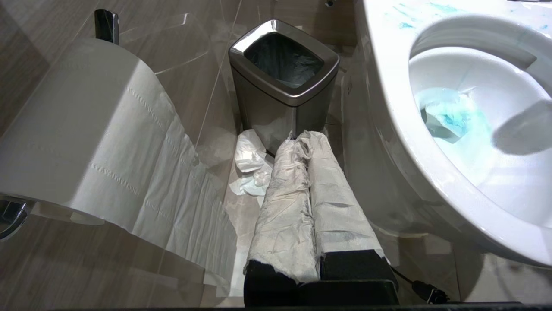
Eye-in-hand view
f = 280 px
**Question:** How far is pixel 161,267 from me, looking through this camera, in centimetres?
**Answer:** 42 cm

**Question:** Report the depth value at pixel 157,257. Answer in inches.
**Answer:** 16 in

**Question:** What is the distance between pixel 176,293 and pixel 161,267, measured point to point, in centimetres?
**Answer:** 10 cm

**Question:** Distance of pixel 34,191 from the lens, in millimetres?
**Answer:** 137 mm

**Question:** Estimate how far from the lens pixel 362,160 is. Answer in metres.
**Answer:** 0.76 m

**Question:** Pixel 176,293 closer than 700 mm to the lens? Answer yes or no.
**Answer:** yes

